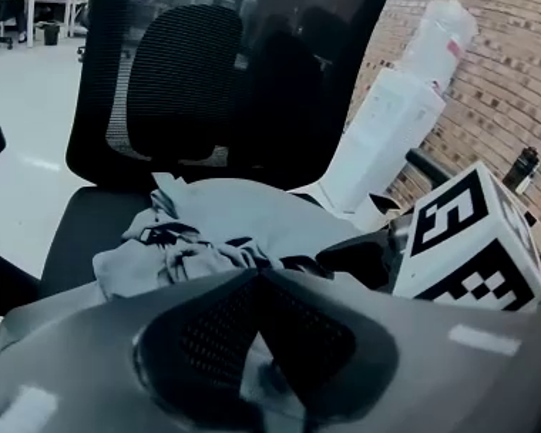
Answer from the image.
> Judging from the image, how far is point column 319, row 309 from point column 409, row 319 (inches)? A rough figure will do. Leave out the unit.
1
> Depth estimate for point column 416, row 316, please. In inches, please. A rough figure will do. Leave out the unit.
2
> Report the depth value at point column 222, row 309. In inches, please. A rough figure will do. Leave out the unit.
3
> Please tell me the depth of point column 319, row 309 as seen from the camera. In inches, please. A rough figure will do. Leave out the unit.
3
> Estimate depth: point column 192, row 314. In inches, please. A rough figure will do. Leave out the unit.
3
> What is the Euclidean distance between point column 343, row 322 and point column 192, row 314 (inches)? A rough figure will do. Leave out the unit.
2
> How far away from the viewer does point column 339, row 315 sit (inches)? A rough figure will do. Leave out the unit.
3
> Camera-to-point column 409, row 319 range (inches)? A rough figure will do. Leave out the unit.
2
